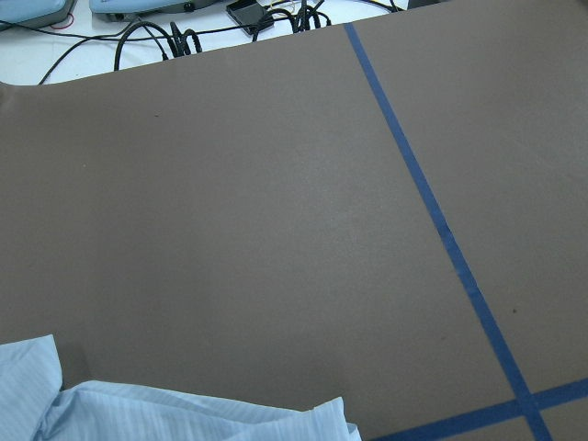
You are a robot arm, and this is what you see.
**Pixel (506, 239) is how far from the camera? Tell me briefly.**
Around 325 mm.

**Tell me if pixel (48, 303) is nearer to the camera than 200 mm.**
Nope.

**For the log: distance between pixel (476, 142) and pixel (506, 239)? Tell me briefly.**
Close to 96 mm.

